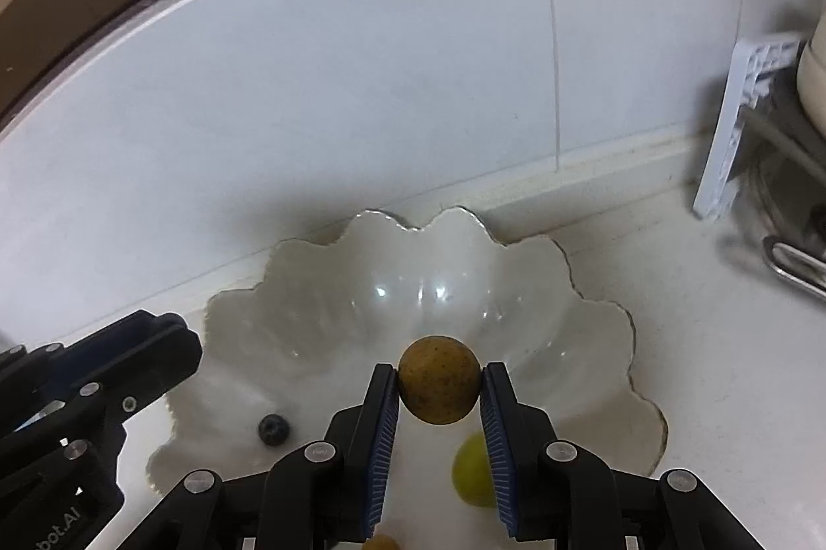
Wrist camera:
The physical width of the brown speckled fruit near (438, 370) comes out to 2.4 centimetres.
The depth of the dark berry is 23.7 centimetres.
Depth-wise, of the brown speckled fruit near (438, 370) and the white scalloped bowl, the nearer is the brown speckled fruit.
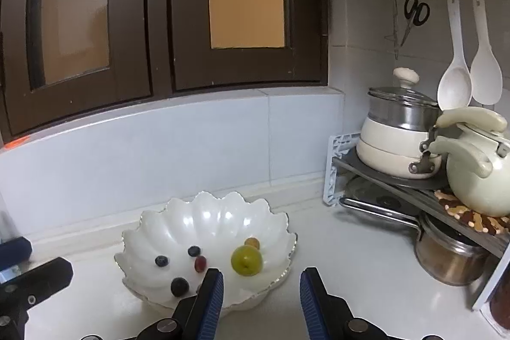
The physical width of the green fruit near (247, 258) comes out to 4.8 centimetres.
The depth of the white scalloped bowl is 50.4 centimetres.
